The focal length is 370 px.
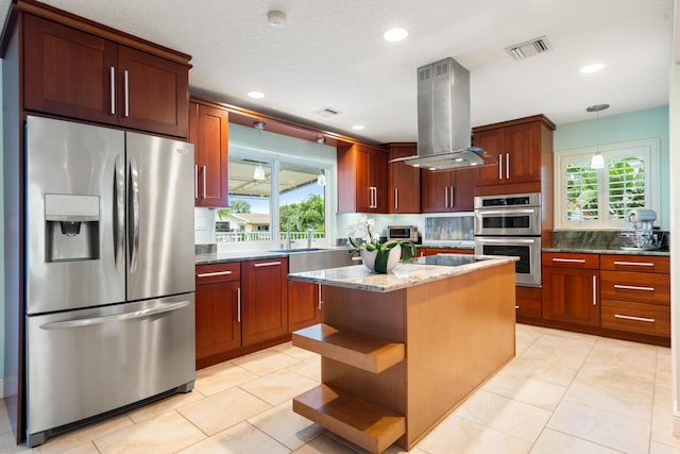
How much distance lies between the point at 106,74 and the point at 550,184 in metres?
4.81

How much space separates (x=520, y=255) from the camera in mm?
4426

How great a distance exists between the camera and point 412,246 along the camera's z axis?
2.42 m

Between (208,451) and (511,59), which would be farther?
(511,59)

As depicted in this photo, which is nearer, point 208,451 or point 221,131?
point 208,451

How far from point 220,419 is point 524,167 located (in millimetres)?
4131

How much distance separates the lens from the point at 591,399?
8.29 feet

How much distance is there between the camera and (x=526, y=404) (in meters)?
2.47

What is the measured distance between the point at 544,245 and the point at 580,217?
2.23 ft

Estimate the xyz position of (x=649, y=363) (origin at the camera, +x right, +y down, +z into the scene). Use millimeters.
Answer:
(2671, 1173, 3170)

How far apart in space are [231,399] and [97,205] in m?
1.57

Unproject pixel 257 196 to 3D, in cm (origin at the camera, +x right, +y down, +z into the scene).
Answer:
(-99, -37, 442)

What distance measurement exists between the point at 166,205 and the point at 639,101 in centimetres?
473

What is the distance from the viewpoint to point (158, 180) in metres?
2.52

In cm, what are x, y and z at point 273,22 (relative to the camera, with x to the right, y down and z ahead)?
(-41, -125, 226)

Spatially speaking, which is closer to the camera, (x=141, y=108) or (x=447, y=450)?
(x=447, y=450)

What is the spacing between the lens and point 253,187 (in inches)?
172

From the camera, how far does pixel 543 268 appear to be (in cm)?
426

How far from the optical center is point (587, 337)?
3.92m

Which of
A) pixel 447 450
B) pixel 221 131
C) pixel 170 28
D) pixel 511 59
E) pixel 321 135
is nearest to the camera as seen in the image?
pixel 447 450

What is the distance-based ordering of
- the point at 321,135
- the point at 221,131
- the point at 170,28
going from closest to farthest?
the point at 170,28
the point at 221,131
the point at 321,135

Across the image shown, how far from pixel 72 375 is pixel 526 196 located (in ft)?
15.1

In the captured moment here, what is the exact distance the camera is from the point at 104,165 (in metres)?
2.27
